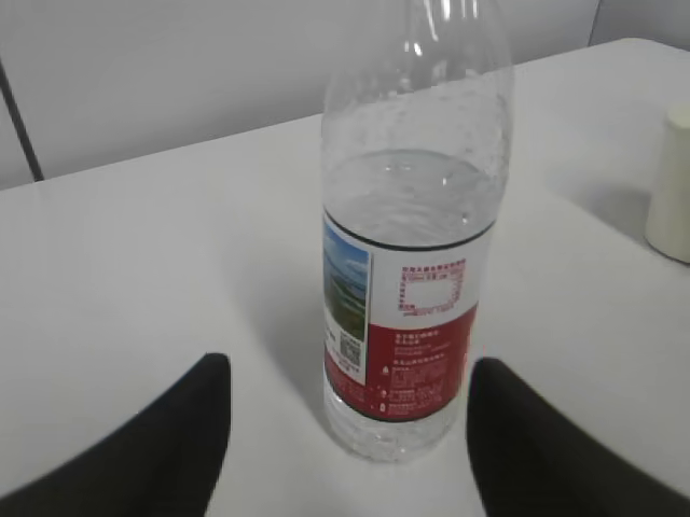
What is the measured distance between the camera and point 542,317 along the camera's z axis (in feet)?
1.008

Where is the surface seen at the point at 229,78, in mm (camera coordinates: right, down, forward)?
(-109, -153, 500)

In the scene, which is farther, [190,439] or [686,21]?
[686,21]

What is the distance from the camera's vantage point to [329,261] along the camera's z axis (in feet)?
0.605

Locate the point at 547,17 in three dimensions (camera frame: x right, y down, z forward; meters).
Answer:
(0.261, -0.289, 0.692)

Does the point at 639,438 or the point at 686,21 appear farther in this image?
the point at 686,21

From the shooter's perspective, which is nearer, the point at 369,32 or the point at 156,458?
the point at 156,458

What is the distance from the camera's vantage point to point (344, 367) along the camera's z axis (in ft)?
0.673

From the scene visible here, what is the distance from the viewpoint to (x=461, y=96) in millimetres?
588

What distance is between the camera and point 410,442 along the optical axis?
22.2cm

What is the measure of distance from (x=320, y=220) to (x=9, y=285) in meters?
0.204

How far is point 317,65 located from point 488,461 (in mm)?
502

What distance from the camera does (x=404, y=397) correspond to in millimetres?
201

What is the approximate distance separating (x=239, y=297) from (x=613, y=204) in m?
0.288

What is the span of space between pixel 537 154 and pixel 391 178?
360 mm

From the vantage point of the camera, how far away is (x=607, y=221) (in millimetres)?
387

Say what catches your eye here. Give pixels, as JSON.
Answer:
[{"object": "water", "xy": [415, 194]}]

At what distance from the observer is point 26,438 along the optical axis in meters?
0.242
